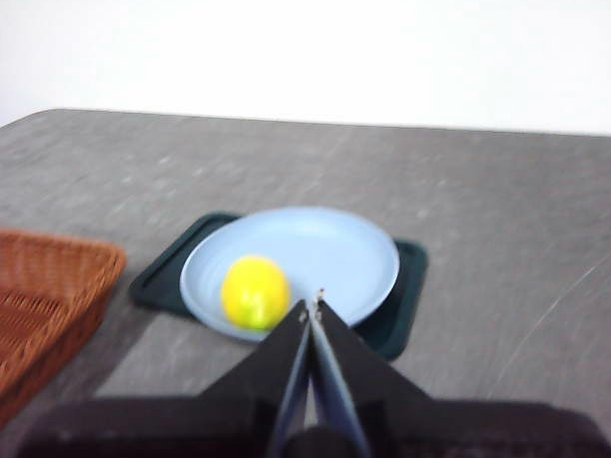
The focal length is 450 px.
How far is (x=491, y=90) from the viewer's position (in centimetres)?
69.2

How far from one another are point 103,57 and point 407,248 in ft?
2.446

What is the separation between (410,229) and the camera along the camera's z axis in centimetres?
50.5

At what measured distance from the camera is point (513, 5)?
62.1cm

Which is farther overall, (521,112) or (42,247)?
(521,112)

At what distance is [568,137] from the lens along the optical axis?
675 millimetres

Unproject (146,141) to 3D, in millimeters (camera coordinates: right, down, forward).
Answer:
(-278, -154, 792)

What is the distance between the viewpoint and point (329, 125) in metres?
0.793

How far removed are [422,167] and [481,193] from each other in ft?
0.322

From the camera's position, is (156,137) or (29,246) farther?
(156,137)

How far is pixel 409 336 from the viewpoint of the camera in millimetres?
378

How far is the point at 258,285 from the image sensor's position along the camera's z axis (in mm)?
356

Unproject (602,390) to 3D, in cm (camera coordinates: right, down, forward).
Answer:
(21.2, 11.6, 32.1)

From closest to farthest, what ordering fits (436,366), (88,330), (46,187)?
(436,366), (88,330), (46,187)

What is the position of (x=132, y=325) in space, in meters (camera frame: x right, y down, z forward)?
(-0.157, 0.088, 0.413)

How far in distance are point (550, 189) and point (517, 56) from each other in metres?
0.228

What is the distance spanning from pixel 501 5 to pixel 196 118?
0.553 m

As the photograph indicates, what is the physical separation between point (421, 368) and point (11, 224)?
535 millimetres

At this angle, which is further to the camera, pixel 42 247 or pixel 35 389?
pixel 42 247

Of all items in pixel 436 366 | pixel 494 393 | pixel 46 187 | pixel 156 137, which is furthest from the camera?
pixel 156 137

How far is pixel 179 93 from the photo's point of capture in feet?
2.879

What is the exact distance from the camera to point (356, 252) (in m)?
0.449

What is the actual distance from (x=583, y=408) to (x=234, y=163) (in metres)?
0.532
